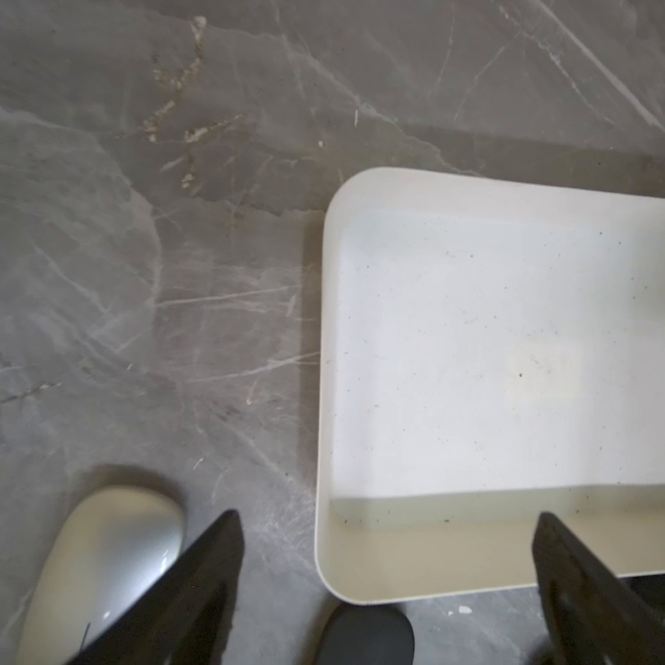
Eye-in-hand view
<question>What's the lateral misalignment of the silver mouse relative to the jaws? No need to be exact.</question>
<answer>13 centimetres to the left.</answer>
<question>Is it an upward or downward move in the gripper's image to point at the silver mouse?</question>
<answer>Down.</answer>
